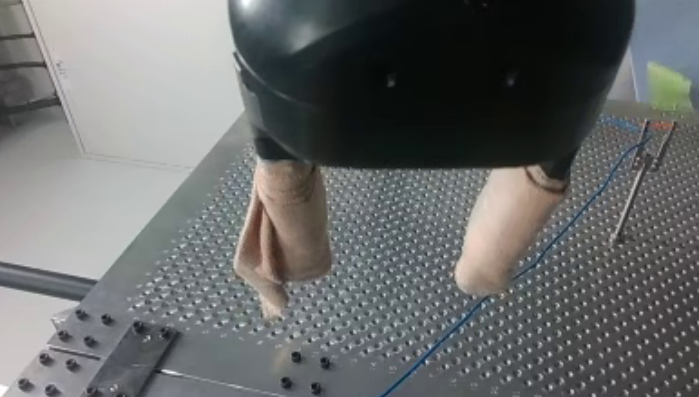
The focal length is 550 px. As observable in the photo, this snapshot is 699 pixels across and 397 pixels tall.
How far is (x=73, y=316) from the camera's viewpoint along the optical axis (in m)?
0.60

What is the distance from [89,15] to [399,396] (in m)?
1.55

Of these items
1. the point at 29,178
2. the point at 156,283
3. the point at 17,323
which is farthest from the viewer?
the point at 29,178

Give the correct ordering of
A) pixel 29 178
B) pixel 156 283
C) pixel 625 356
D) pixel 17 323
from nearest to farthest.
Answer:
1. pixel 625 356
2. pixel 156 283
3. pixel 17 323
4. pixel 29 178

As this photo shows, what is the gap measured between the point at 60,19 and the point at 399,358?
1585 millimetres

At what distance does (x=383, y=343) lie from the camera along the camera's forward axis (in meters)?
0.57

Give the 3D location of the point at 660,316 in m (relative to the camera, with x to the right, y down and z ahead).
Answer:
(0.344, 0.130, 0.597)

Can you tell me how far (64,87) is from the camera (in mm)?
1826

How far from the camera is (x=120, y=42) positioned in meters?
1.67

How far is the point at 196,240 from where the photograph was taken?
2.312 feet

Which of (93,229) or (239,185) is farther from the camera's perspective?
(93,229)

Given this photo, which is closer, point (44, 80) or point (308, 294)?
point (308, 294)

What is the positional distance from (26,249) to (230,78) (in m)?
0.77

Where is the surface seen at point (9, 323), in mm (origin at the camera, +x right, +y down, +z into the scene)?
(-875, 323, 1442)

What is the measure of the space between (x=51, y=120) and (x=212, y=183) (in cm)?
177.6

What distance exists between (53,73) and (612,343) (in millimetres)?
1813

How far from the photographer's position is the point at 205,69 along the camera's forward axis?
165.4 centimetres

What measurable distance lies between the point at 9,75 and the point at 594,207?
2310mm

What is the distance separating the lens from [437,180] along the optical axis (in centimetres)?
80.2

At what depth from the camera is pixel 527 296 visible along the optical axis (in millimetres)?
623

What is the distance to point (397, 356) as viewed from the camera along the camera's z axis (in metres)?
0.56

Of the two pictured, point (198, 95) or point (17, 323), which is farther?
point (198, 95)

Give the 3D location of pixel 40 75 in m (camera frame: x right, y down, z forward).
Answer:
(-1.207, -0.480, 2.224)
